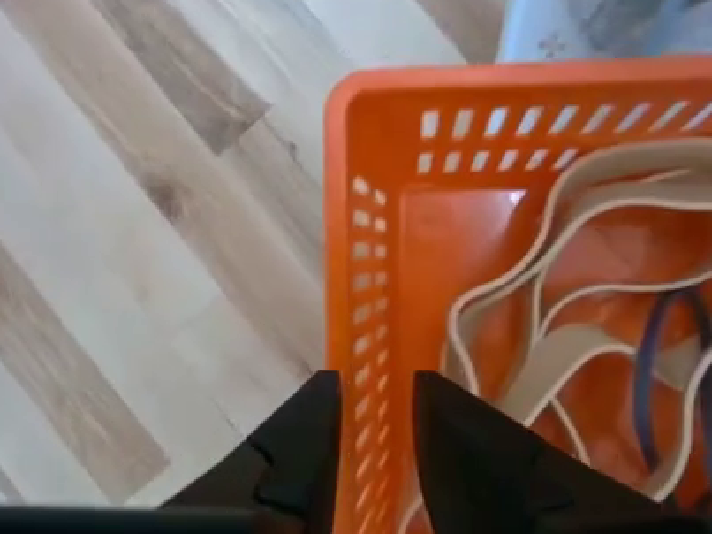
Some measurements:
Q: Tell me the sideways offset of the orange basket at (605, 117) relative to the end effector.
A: Right by 4.9cm.
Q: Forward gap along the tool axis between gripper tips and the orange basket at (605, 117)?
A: 3.1cm.
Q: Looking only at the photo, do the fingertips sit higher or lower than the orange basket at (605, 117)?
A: Lower.
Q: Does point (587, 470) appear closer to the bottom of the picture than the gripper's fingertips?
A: Yes.
